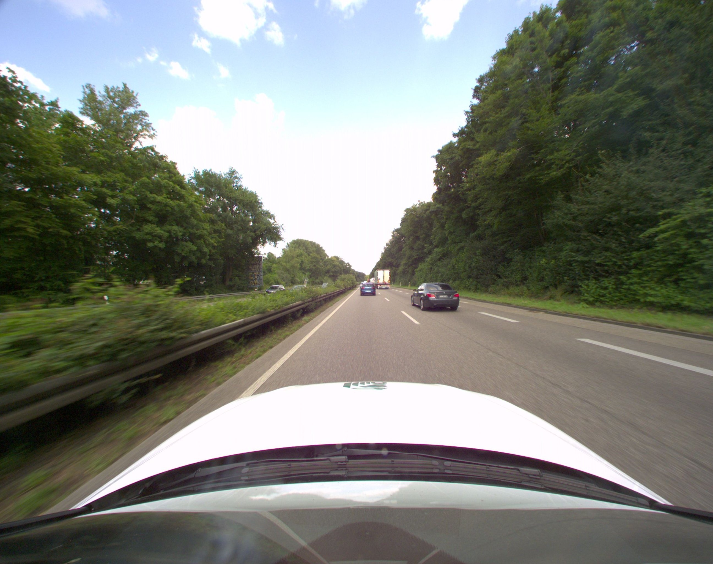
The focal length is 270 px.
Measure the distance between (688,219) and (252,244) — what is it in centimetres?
4006

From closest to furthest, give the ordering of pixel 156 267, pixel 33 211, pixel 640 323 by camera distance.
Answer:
pixel 640 323
pixel 33 211
pixel 156 267

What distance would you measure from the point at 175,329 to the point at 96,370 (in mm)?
1176

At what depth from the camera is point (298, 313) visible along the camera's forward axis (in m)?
11.2

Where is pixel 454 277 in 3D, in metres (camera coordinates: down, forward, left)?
(-0.35, 34.40, -12.03)

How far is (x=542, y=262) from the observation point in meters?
16.2

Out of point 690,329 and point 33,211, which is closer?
point 690,329

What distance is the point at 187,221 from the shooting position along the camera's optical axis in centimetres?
2465

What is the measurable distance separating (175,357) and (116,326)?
1107mm

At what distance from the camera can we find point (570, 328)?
8.14 meters

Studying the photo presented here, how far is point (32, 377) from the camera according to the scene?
80.5 inches

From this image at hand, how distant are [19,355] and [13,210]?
63.7 ft

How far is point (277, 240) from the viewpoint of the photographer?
1695 inches

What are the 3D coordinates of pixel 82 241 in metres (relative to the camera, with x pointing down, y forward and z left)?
(-2.60, 17.83, 18.61)

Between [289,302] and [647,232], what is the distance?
45.0 feet

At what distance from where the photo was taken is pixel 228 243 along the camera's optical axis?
115 ft

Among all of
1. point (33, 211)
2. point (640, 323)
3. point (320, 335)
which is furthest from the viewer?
point (33, 211)

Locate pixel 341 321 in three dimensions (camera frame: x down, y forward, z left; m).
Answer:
(1.57, 10.29, 0.78)

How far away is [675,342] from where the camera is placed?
620cm

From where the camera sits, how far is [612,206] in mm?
12092

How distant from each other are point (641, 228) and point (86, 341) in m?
17.3

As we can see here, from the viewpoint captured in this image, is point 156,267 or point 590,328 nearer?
point 590,328
